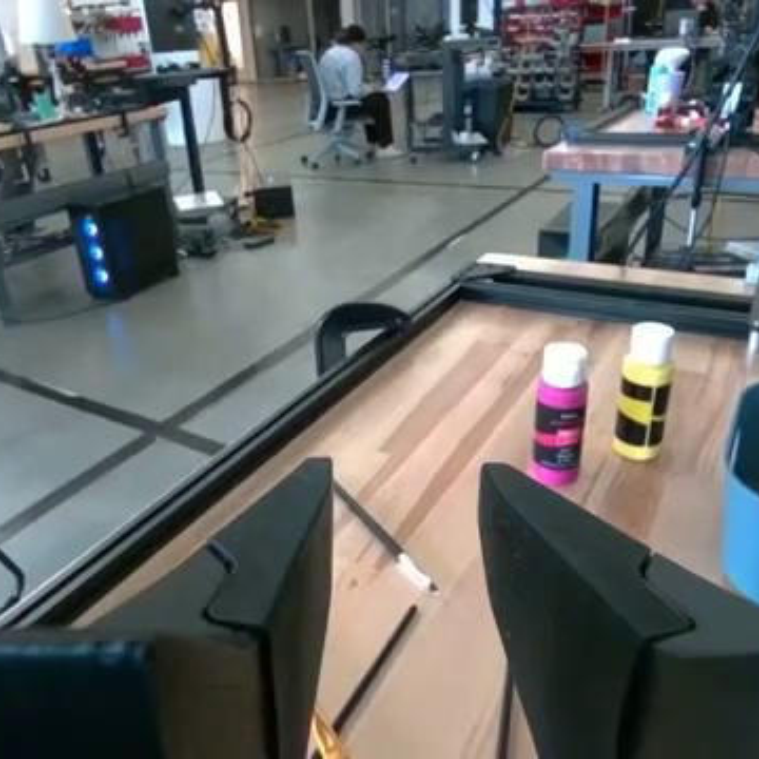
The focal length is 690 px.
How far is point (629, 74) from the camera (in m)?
5.058
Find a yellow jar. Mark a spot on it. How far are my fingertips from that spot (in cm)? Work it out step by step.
Where the fingertips would meet: pixel (409, 504), depth ≈ 11.0 cm
Yellow jar: pixel (641, 393), depth ≈ 47.8 cm
Forward = object depth - fingertip depth = 47.8 - 11.0 = 36.8 cm
Right of the fingertips ≈ 19.8 cm
Down from the fingertips ≈ -1.4 cm
Distance = √(forward² + right² + down²) = √(36.8² + 19.8² + (-1.4)²) = 41.8 cm
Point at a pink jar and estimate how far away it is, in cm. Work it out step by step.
Pixel: (563, 414)
Edge pixels: (534, 412), (584, 415)
Size in pixels = √((584 - 534)² + (415 - 412)²) = 50 px
True size ≈ 3.3 cm
Distance from the camera = focal length · true size / size in pixels = 690 · 3.3 / 50 = 45.5 cm
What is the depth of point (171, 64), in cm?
391.0
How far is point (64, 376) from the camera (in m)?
2.715
